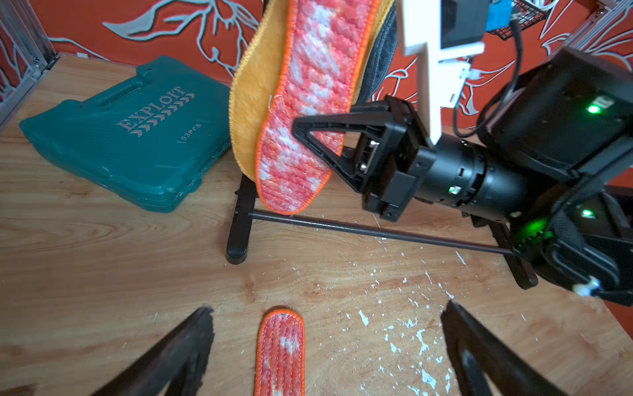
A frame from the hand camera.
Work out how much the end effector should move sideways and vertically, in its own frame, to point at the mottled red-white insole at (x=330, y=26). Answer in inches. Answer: Right: 0.3 in, up: 4.5 in
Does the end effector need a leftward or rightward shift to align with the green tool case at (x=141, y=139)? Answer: Left
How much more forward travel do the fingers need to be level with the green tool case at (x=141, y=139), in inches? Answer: About 9.2 in
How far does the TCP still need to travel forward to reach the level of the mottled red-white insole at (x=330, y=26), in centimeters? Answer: About 11.9 cm
